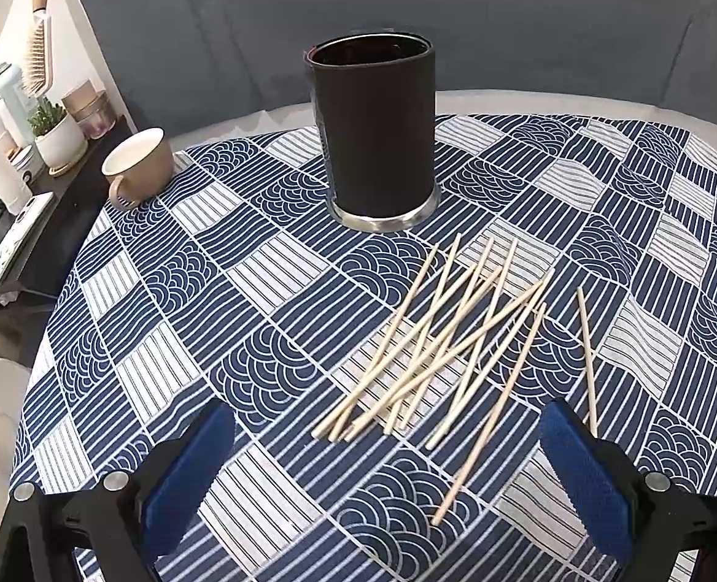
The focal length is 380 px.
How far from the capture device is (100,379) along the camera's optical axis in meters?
0.298

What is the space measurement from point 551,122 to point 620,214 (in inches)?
7.04

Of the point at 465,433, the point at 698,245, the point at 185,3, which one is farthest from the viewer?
the point at 185,3

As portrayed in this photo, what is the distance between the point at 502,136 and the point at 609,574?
1.597 ft

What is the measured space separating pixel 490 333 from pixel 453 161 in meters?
0.226

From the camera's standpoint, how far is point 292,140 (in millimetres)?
476

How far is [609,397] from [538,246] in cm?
15.6

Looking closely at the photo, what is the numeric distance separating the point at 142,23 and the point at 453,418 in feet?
2.098

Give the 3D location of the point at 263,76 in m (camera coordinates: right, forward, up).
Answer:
(-0.146, 0.486, 0.320)

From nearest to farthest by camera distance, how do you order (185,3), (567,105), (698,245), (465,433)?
(465,433)
(698,245)
(185,3)
(567,105)

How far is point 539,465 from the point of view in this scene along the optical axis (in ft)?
0.705

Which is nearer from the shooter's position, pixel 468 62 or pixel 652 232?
pixel 652 232

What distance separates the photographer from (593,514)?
0.066 meters

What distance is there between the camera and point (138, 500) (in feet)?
0.208

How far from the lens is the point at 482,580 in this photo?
0.581 ft

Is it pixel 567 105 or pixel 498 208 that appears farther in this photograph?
pixel 567 105

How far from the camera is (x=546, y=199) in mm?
362

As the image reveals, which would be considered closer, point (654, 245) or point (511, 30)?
point (654, 245)

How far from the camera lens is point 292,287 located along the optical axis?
13.05 inches

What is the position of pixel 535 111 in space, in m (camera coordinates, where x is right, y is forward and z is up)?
(0.261, 0.476, 0.273)

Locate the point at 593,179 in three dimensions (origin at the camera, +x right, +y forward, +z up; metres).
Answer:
(0.271, 0.363, 0.131)

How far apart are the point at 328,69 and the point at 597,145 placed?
37.2cm

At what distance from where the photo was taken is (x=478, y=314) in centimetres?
29.3
